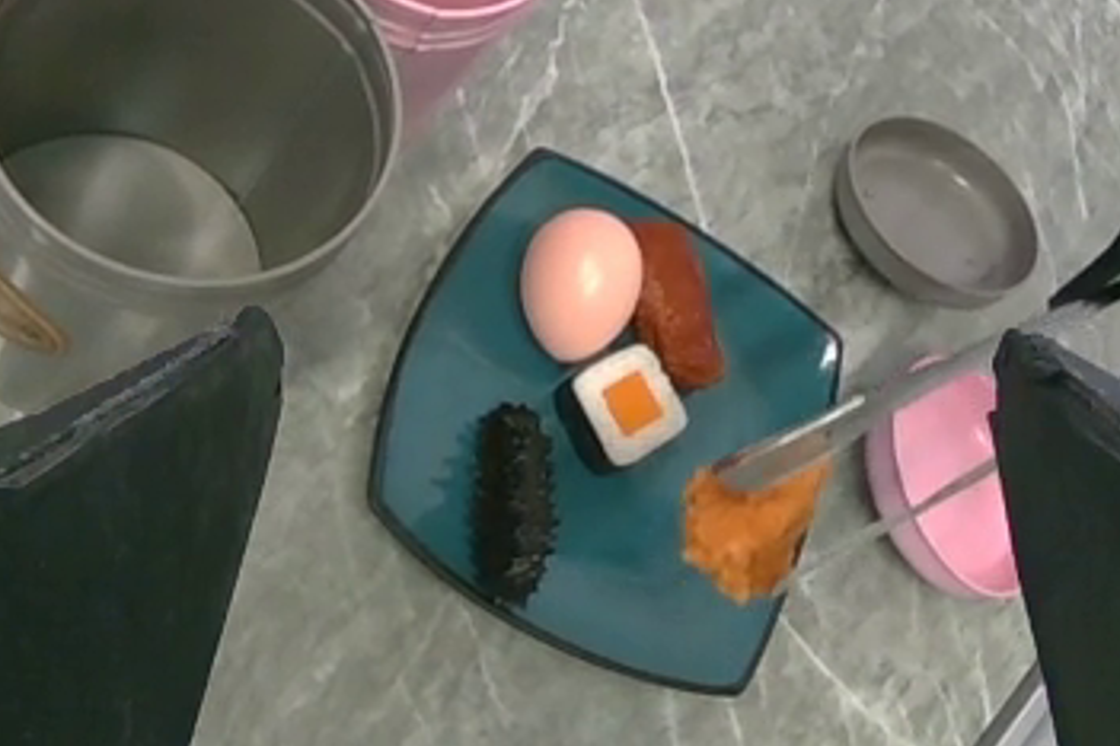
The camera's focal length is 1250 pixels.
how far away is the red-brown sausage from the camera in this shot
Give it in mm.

518 millimetres

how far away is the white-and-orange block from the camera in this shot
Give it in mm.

488 millimetres

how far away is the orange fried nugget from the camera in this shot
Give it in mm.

379 millimetres

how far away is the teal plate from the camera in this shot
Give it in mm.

470 millimetres

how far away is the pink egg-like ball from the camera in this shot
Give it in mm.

480 millimetres

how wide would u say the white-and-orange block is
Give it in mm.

43 millimetres

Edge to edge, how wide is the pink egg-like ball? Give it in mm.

46 millimetres

